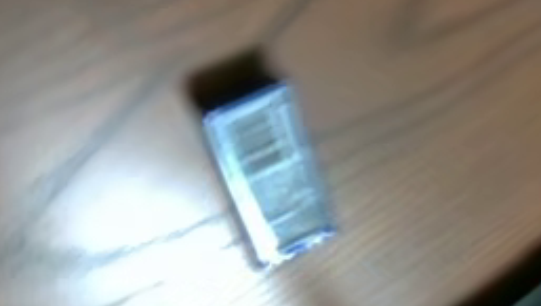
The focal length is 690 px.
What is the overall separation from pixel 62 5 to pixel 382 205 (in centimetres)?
17.4

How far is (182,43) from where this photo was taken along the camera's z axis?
283 millimetres

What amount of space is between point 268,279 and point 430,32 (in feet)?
0.461

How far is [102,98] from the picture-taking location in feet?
0.917

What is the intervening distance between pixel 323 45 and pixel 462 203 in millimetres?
120

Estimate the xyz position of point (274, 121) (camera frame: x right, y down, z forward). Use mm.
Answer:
(2, -13, 281)

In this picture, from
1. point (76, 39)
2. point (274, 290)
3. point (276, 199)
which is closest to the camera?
point (76, 39)

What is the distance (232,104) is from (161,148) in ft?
0.131

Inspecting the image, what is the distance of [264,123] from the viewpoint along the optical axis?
11.04 inches

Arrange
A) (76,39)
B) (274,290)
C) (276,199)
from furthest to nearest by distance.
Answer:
(274,290) > (276,199) > (76,39)

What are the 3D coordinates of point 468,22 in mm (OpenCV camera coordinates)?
(97, -64, 325)

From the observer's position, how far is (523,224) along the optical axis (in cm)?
37.5

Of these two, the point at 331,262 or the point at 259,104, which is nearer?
the point at 259,104

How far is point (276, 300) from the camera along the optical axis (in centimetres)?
33.5

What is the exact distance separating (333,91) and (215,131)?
66 mm

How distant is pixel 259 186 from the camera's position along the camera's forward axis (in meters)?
0.288

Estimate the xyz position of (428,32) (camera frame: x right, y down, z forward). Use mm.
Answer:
(76, -58, 320)

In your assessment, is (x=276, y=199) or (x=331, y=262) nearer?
(x=276, y=199)

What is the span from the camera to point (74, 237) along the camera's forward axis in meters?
0.293

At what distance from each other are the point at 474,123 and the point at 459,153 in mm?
17

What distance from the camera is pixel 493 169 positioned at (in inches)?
14.04

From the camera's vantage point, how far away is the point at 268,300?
0.333m

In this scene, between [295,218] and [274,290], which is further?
[274,290]
